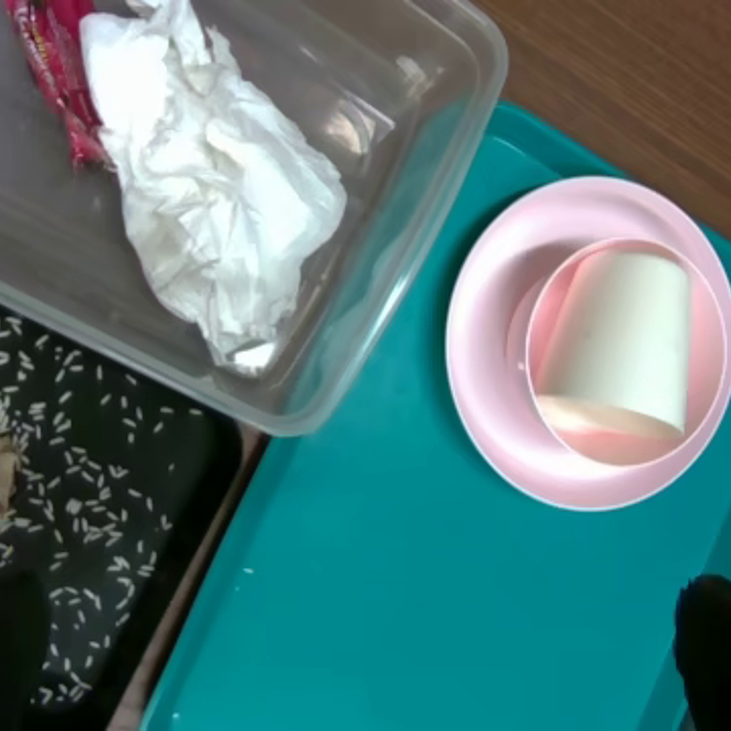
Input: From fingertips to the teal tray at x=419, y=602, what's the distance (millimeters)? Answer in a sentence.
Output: The gap between the jaw tips and the teal tray at x=419, y=602 is about 294 mm.
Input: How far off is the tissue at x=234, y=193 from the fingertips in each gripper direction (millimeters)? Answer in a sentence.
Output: For the jaws to reach the tissue at x=234, y=193, they need to travel 60 mm left, 11 mm up and 234 mm forward.
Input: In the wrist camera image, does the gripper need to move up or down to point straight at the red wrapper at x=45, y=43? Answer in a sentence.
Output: To line up on the red wrapper at x=45, y=43, the camera view shows the gripper should go up.
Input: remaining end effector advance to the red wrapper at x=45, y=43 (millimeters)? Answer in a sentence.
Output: Projected onto the approach axis, the distance from the fingertips to the red wrapper at x=45, y=43 comes to 232 mm.
